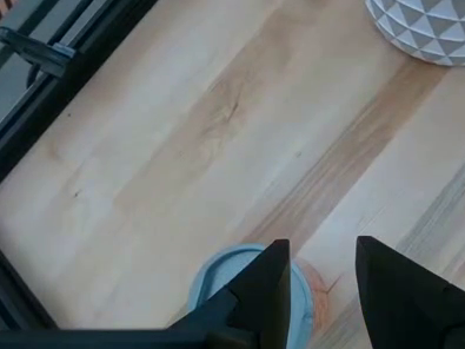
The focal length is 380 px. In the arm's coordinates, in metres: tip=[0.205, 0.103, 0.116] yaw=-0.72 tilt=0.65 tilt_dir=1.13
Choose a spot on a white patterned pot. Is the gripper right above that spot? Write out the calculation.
White patterned pot: pixel (459, 13)
Going straight down, the gripper lands at: (347, 276)
Gap right in the picture ≈ 0.066 m
Gap up in the picture ≈ 0.127 m
Picture right, in the arm's axes = (cos(yaw), sin(yaw)) = (cos(-0.72), sin(-0.72)) = (0.752, -0.659)
Picture up, in the arm's axes = (-sin(yaw), cos(yaw)) = (0.659, 0.752)
Move = gap right × picture right + gap up × picture up = 0.066 × (0.752, -0.659) + 0.127 × (0.659, 0.752) = (0.133, 0.052) m
New position = tip + move = (0.205, 0.103) + (0.133, 0.052) = (0.338, 0.155) m
Distance to move = √(0.133² + 0.052²) = 0.143 m
Lined up (within 0.02 m)? 0.143 ≥ 0.02, so no
